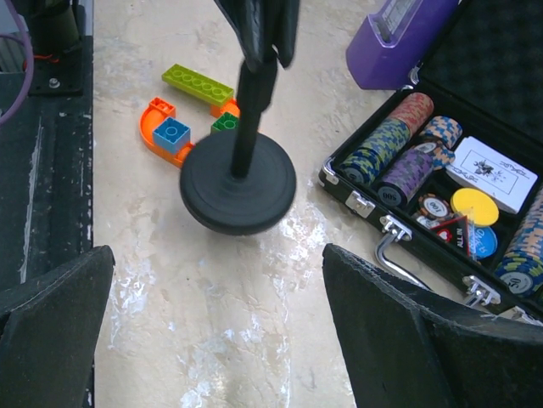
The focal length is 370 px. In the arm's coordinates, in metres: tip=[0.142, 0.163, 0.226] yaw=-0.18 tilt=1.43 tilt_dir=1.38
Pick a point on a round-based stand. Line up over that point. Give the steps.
Round-based stand: at (238, 206)
Where the gripper would land: (202, 380)
Gap right in the picture ≈ 0.027 m
Gap up in the picture ≈ 0.127 m
Picture right, in the arm's axes = (cos(yaw), sin(yaw)) = (cos(-0.18), sin(-0.18)) = (0.984, -0.179)
Picture up, in the arm's axes = (-sin(yaw), cos(yaw)) = (0.179, 0.984)
Move = gap right × picture right + gap up × picture up = 0.027 × (0.984, -0.179) + 0.127 × (0.179, 0.984) = (0.049, 0.120) m
New position = tip + move = (0.142, 0.163) + (0.049, 0.120) = (0.191, 0.283) m
Distance to move = √(0.049² + 0.120²) = 0.130 m
Already lined up (within 0.02 m)? 0.130 ≥ 0.02, so no
